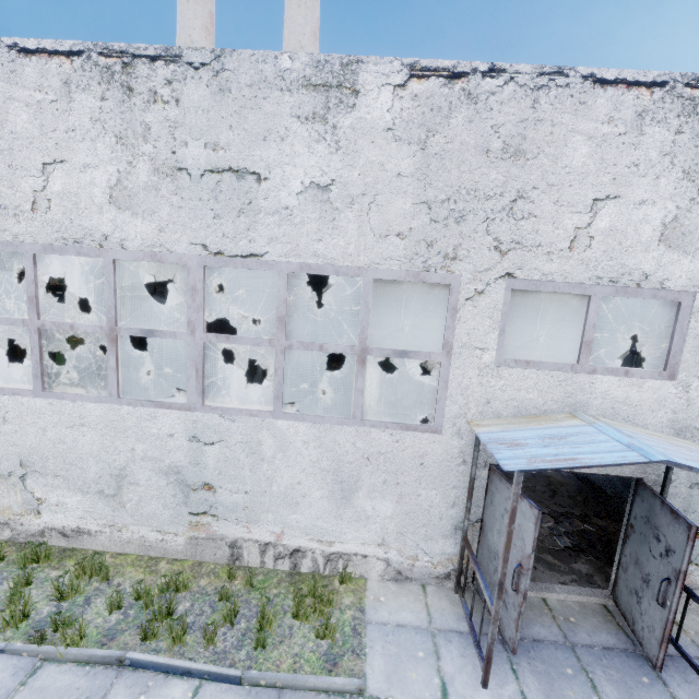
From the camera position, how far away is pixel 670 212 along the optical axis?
4879mm

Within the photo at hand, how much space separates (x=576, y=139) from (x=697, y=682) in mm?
7539

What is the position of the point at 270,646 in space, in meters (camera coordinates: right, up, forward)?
(-1.08, -4.04, 4.76)

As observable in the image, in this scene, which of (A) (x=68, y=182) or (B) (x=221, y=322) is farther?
(B) (x=221, y=322)

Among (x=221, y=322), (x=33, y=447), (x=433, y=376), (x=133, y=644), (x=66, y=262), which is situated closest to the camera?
(x=133, y=644)

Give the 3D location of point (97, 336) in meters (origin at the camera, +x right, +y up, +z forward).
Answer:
(-10.60, 0.53, 14.72)

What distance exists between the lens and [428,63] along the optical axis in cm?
474

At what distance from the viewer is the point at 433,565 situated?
5.91 metres

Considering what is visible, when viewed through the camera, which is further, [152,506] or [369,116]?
[152,506]

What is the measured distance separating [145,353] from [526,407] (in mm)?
19031

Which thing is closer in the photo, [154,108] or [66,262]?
[154,108]

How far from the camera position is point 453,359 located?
535 cm

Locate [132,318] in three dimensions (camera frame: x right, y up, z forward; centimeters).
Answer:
(-1059, 152, 1708)

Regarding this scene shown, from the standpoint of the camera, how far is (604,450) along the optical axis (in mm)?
4098

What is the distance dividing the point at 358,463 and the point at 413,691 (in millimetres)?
2820

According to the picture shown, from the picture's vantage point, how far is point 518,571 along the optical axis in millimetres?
4762

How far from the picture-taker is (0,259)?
1872 centimetres

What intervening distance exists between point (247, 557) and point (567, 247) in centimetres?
713

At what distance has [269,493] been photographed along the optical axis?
230 inches

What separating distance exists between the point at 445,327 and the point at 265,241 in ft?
9.81

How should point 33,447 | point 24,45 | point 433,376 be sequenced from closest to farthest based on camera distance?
point 24,45 → point 33,447 → point 433,376

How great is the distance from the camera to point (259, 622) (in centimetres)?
483

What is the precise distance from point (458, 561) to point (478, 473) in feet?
5.12
